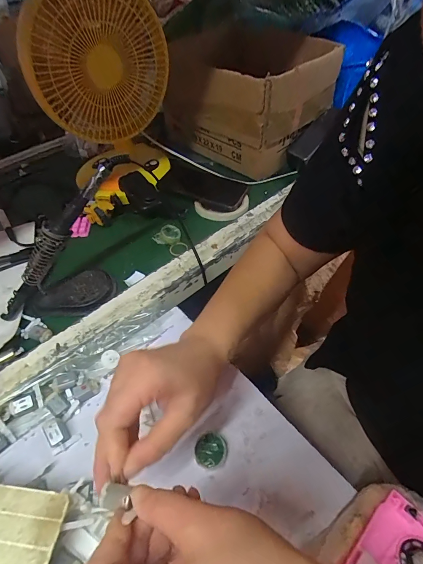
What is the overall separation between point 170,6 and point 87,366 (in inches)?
66.08

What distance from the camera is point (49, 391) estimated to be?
0.392 metres

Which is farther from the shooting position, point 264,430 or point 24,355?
point 24,355

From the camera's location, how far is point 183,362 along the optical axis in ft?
0.826

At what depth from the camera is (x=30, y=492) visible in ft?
0.976

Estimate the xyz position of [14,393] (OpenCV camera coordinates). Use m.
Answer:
(-0.233, 0.131, 0.382)

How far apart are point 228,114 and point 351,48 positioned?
1.091 ft

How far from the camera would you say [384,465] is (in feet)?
1.211

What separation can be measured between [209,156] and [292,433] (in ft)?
1.870

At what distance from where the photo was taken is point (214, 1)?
2.697 ft

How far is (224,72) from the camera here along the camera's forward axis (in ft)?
1.732

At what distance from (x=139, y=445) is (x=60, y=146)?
31.17 inches

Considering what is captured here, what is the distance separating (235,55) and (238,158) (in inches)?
14.04

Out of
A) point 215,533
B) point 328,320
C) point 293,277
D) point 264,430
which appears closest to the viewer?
point 215,533

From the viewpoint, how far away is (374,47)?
706 millimetres

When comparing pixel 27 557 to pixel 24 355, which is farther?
pixel 24 355

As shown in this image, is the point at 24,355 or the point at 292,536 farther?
the point at 24,355

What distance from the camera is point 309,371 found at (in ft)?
1.554

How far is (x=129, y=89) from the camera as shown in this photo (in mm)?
518

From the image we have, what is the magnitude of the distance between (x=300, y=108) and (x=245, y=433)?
1.785 ft

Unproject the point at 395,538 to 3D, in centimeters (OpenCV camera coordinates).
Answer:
(14.9, 20.6, 26.1)

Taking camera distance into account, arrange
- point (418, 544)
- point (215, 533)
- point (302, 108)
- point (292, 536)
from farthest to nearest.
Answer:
point (302, 108) → point (292, 536) → point (418, 544) → point (215, 533)

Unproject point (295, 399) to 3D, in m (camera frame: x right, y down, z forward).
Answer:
(0.119, 0.167, 0.460)
